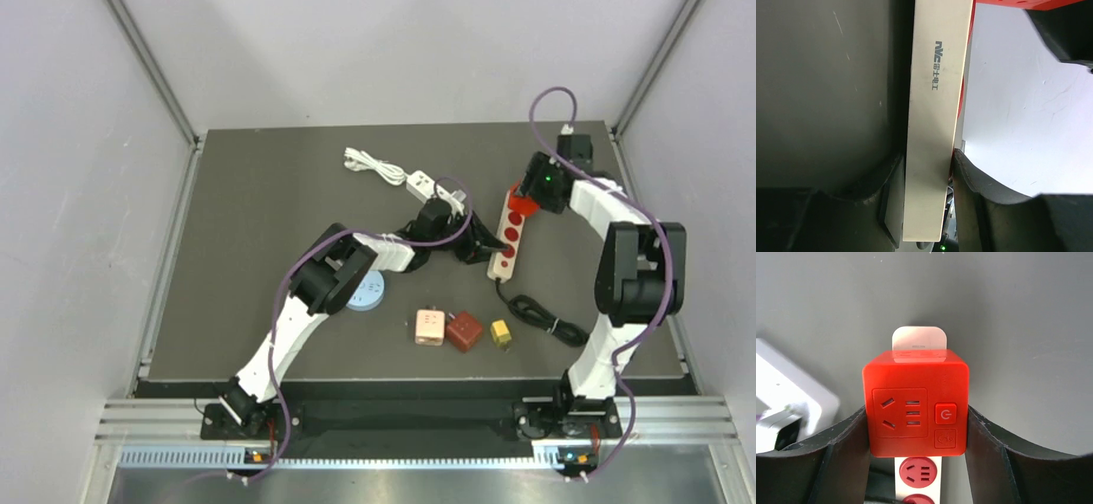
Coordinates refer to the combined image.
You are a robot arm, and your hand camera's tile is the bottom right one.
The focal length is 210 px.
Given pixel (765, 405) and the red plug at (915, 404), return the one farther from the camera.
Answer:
pixel (765, 405)
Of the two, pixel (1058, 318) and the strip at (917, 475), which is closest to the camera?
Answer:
pixel (1058, 318)
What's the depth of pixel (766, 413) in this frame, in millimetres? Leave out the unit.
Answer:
216
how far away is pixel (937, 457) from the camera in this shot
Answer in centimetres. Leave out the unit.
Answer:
19.3
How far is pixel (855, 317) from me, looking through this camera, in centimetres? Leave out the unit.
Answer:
22.5
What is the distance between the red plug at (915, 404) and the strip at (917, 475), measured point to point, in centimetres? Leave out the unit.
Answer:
11.0
